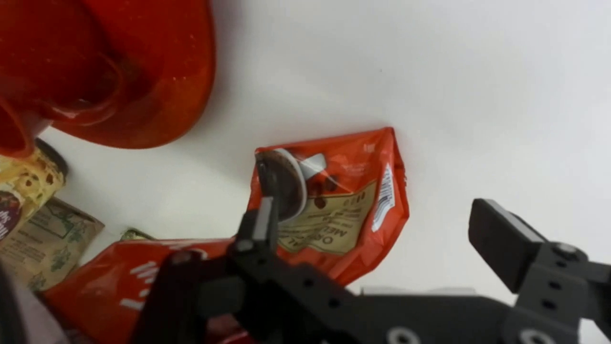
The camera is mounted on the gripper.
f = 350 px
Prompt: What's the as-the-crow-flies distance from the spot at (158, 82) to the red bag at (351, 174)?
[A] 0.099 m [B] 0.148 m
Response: B

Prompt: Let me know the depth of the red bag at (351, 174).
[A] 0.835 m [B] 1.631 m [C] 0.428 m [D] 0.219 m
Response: D

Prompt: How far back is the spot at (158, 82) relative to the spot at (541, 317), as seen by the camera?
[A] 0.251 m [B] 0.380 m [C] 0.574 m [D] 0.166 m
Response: D

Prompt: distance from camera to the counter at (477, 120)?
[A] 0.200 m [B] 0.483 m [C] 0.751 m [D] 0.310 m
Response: A

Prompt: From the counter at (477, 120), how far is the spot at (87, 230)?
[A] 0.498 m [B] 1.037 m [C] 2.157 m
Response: A

